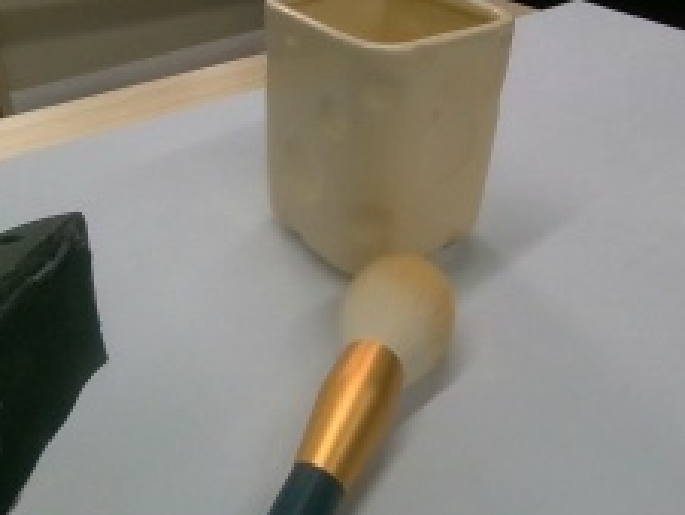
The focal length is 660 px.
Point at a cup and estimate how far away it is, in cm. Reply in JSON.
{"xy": [389, 49], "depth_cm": 22.5}
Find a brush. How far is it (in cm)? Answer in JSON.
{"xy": [398, 304], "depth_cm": 22.6}
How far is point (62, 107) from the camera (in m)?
0.469
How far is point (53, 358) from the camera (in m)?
0.079
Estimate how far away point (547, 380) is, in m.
0.245
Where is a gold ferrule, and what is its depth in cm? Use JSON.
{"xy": [350, 425], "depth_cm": 19.8}
